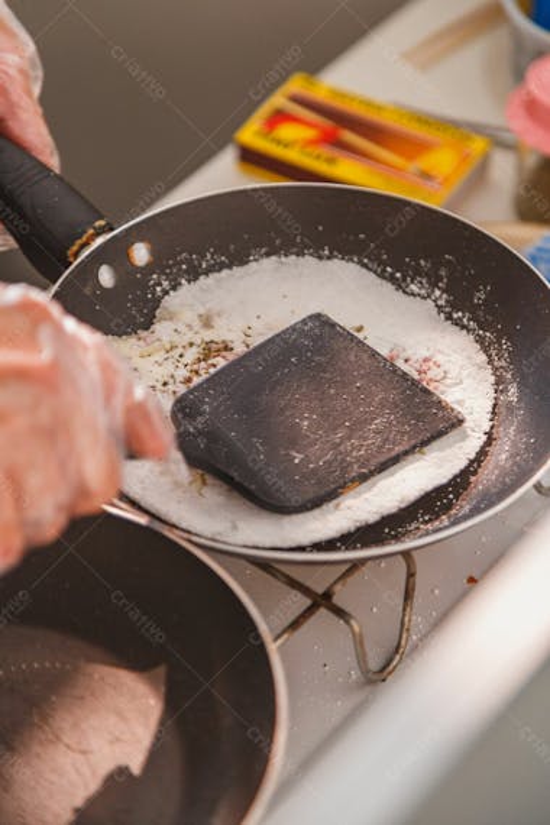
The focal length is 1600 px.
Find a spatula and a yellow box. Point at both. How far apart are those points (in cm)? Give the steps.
Spatula: pixel (306, 417), depth ≈ 59.5 cm
Yellow box: pixel (356, 144), depth ≈ 78.4 cm
Offset in the image plane ≈ 13.6 cm
Depth offset = 78.4 - 59.5 = 18.9 cm
Straight-line distance = sqrt(offset in the image plane^2 + depth offset^2) = sqrt(13.6^2 + 18.9^2) = 23.3 cm
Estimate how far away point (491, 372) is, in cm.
62.8
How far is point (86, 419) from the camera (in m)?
0.470
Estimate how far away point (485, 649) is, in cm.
50.9
